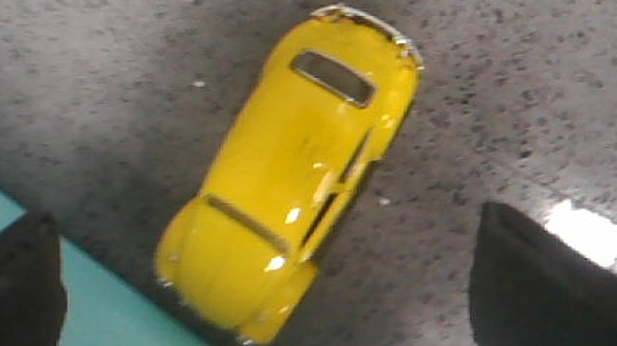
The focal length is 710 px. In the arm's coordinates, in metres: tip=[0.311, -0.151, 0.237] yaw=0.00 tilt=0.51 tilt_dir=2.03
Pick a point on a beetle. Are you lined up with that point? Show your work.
Beetle: at (289, 170)
Where the gripper would land: (325, 235)
Gap right in the image ≈ -0.009 m
Gap up in the image ≈ 0.019 m
Image right, in the arm's axes = (cos(yaw), sin(yaw)) = (cos(0.00), sin(0.00)) = (1.000, 0.000)
Image up, in the arm's axes = (-sin(yaw), cos(yaw)) = (0.000, 1.000)
Move = gap right × image right + gap up × image up = -0.009 × (1.000, 0.000) + 0.019 × (0.000, 1.000) = (-0.009, 0.019) m
New position = tip + move = (0.311, -0.151) + (-0.009, 0.019) = (0.302, -0.132) m
Distance to move = √((-0.009)² + 0.019²) = 0.021 m
Lined up (within 0.02 m)? 0.021 ≥ 0.02, so no
